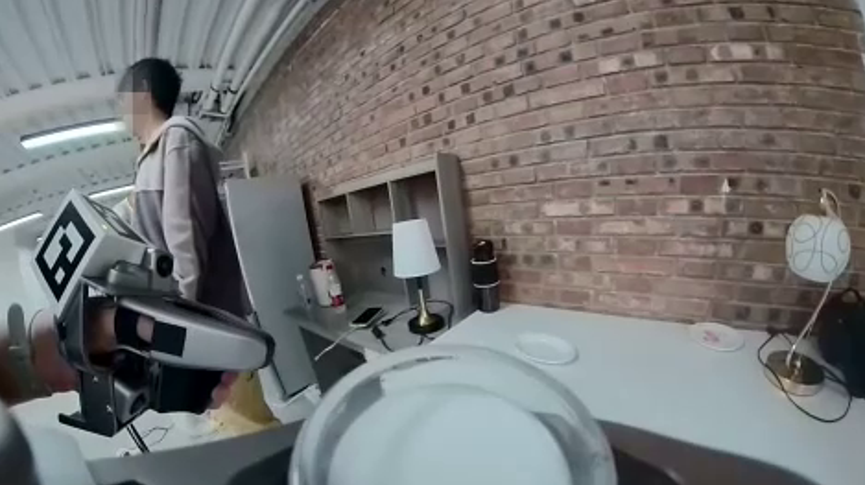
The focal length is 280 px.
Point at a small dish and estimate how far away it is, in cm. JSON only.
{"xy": [546, 349], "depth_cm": 71.1}
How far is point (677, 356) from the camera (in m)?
0.564
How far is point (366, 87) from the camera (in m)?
1.215
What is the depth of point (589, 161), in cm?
74.7
